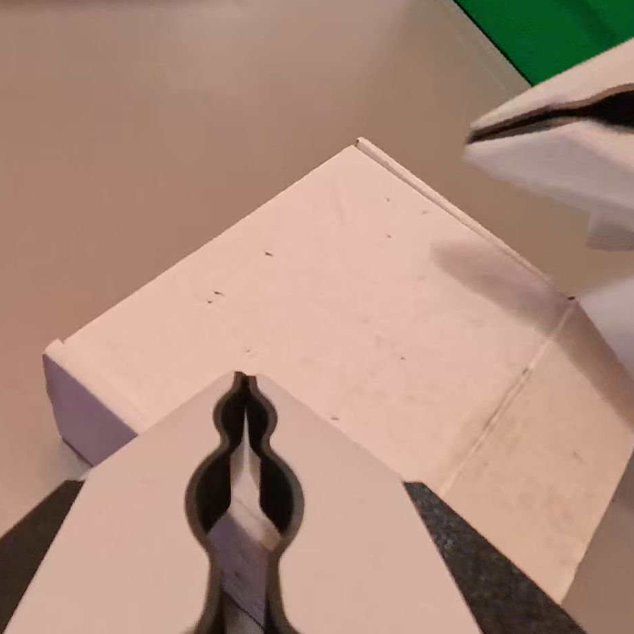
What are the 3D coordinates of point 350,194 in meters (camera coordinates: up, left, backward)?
(0.041, -0.011, -0.219)

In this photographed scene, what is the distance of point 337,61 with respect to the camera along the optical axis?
0.388 metres

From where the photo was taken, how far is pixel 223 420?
113 mm

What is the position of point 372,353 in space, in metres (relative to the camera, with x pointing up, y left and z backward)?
(-0.013, -0.016, -0.174)

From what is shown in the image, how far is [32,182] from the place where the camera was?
0.805 ft

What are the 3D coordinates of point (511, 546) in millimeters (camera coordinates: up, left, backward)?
(-67, -56, -156)

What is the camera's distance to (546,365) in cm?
19.8

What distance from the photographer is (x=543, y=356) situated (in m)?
0.199

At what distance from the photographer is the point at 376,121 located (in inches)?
14.19

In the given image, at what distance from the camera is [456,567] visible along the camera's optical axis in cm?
7.8

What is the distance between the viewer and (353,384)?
0.164 m

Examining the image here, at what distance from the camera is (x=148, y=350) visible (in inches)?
5.84

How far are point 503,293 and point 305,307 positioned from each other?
0.252ft
